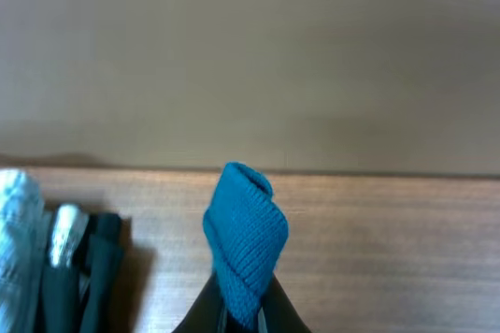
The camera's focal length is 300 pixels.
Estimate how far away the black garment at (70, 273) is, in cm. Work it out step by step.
True size ≈ 5.5 cm
Endpoints: (43, 270), (113, 280)
Size in pixels = √((113 − 43)² + (280 − 270)²) = 71 px
Distance from the camera = focal length × true size ÷ size in pixels = 300 × 5.5 ÷ 71 = 23.2 cm
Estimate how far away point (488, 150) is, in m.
0.247
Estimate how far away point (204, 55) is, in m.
0.162
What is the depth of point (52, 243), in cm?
25.0
